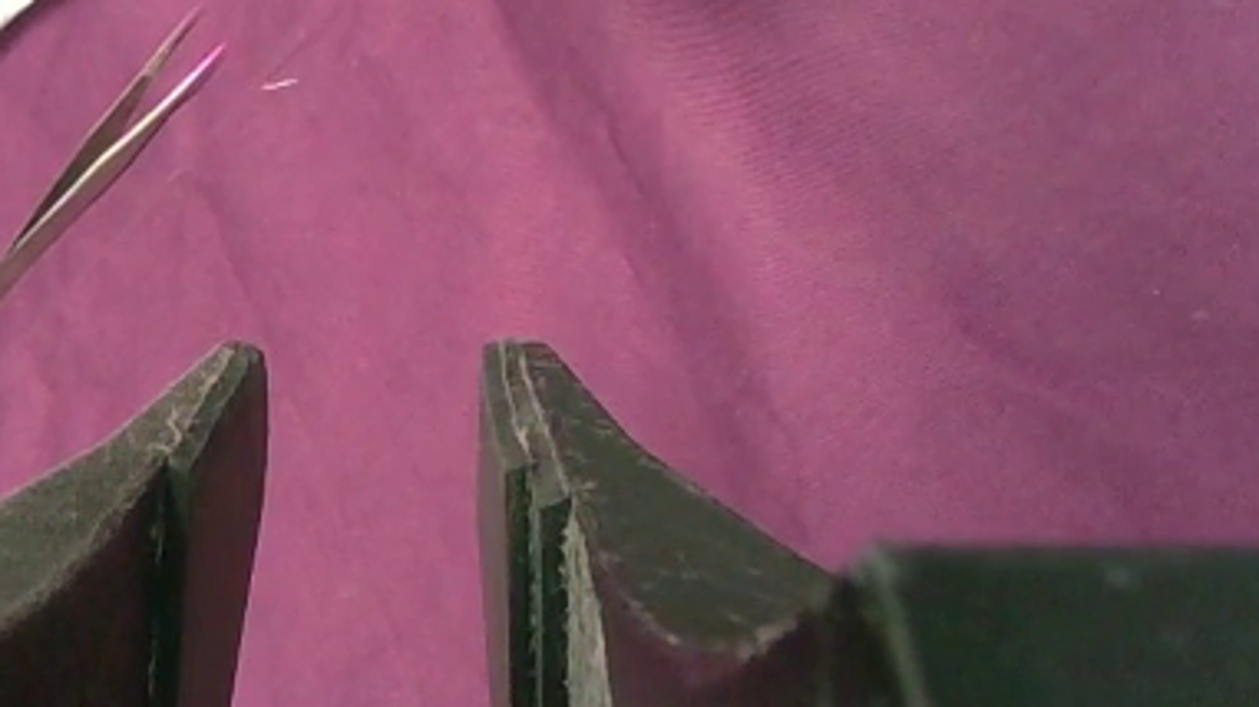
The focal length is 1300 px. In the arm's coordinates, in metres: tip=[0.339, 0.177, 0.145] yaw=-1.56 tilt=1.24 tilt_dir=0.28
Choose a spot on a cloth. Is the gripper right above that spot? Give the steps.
Cloth: at (1049, 206)
Spot straight below the gripper: (784, 444)
Error right in the picture ~ 0.052 m
Error up in the picture ~ 0.037 m
Picture right, in the arm's axes = (cos(yaw), sin(yaw)) = (cos(-1.56), sin(-1.56)) = (0.011, -1.000)
Picture up, in the arm's axes = (-sin(yaw), cos(yaw)) = (1.000, 0.011)
Move = error right * picture right + error up * picture up = 0.052 * (0.011, -1.000) + 0.037 * (1.000, 0.011) = (0.038, -0.052) m
Goal = tip + move = (0.339, 0.177) + (0.038, -0.052) = (0.377, 0.125) m
Length of the move = sqrt(0.038**2 + (-0.052)**2) = 0.064 m
Lined up (within 0.02 m)? 0.064 >= 0.02, so no
